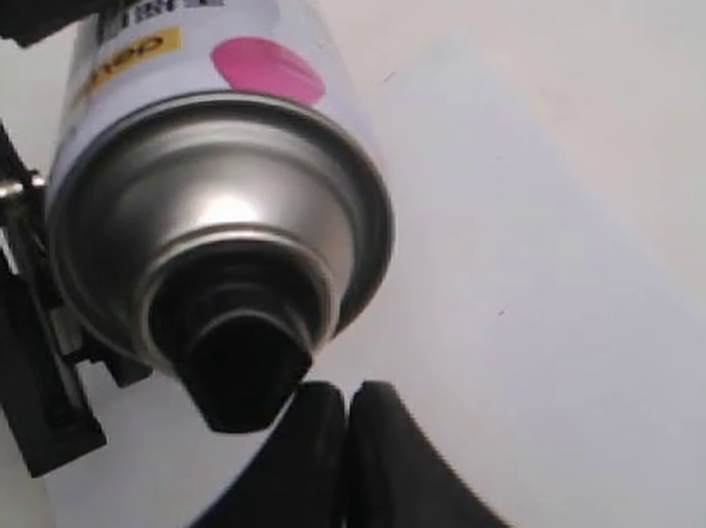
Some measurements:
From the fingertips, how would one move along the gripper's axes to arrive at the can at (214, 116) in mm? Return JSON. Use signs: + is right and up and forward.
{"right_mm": -20, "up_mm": 46, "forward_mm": 35}
